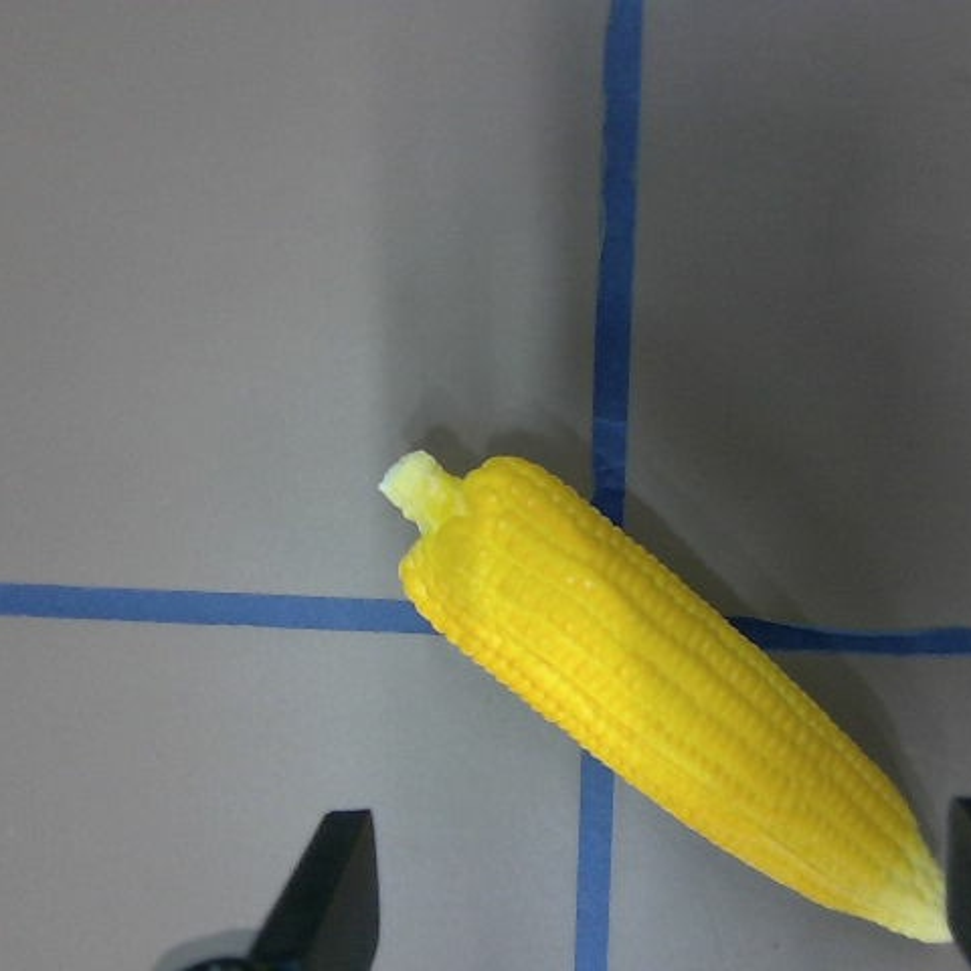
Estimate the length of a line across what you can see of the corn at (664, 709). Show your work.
Physical size ≈ 4.7 cm
Endpoints: (615, 770), (732, 627)
Size in the image = √((732 - 615)² + (770 - 627)²) = 185 px
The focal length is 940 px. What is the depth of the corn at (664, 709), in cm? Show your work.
Distance from the camera = focal length × physical size / size in the image = 940 × 4.7 / 185 = 23.9 cm
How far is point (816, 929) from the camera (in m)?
0.289
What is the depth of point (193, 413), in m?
0.271
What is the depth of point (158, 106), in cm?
25.9
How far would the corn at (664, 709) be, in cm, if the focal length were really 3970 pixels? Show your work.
Distance from the camera = focal length × physical size / size in the image = 3970 × 4.7 / 185 = 100.9 cm
